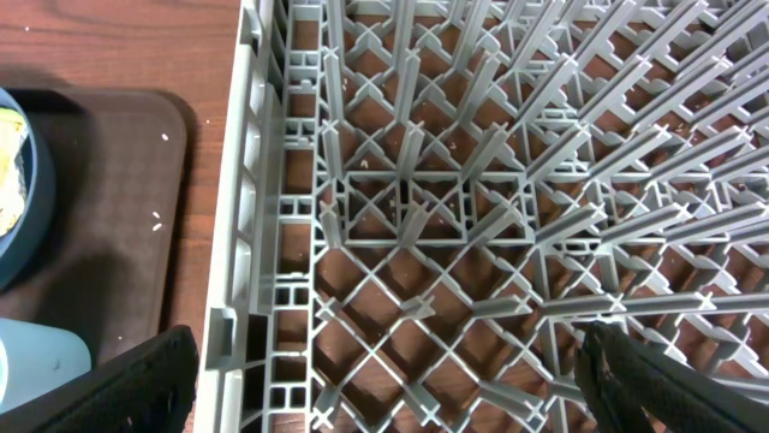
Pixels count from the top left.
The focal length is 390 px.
What is the forward (approach-axis) distance from the jaw tips to the bowl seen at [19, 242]? (Unit: millimeters)
Answer: 149 millimeters.
Is the bowl rightward of where the gripper currently is?
Answer: Nope.
